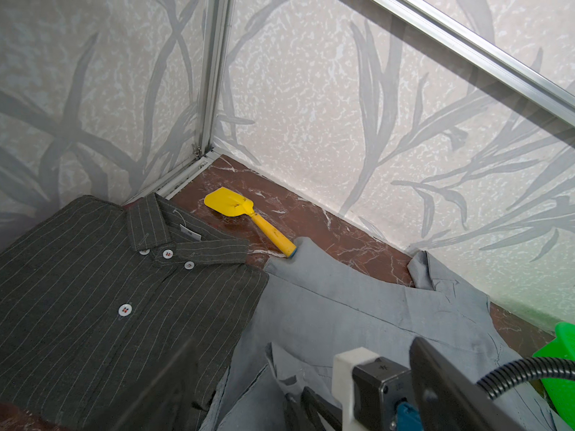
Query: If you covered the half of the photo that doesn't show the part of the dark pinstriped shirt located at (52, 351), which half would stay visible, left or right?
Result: left
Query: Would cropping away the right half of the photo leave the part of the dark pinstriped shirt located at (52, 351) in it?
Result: yes
